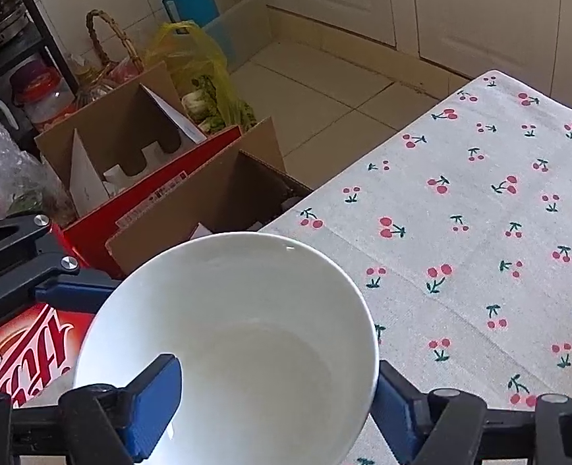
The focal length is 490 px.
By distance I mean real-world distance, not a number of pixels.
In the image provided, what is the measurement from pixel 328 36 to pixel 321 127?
1.200 feet

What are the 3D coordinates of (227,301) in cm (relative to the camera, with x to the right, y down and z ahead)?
(-2.1, 2.5, 17.4)

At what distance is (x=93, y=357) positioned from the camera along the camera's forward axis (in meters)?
0.15

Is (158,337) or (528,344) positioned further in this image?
(528,344)

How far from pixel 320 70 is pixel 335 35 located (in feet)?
0.39

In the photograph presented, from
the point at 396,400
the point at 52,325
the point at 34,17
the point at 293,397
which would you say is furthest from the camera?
the point at 34,17

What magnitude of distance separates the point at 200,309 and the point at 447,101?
0.25m

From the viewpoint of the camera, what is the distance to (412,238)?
0.27 metres

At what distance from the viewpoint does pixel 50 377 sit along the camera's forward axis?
41.5cm

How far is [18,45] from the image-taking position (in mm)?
1109

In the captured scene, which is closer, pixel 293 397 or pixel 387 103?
pixel 293 397

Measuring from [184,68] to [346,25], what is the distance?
20.17 inches

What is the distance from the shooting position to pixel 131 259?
0.64 meters

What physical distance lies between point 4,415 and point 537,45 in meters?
1.06

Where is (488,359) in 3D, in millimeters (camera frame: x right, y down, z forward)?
(96, 59, 212)

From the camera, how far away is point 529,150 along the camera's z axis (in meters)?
0.29

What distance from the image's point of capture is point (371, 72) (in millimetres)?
1363

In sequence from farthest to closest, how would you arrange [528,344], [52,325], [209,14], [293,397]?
[209,14] > [52,325] > [528,344] > [293,397]

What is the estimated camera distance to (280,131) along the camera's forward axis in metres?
1.28

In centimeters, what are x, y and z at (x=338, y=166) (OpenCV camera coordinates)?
(12.4, -15.7, 115.6)

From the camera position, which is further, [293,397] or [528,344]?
[528,344]

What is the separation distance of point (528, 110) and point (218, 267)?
0.26 metres

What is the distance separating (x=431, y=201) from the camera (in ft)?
0.92
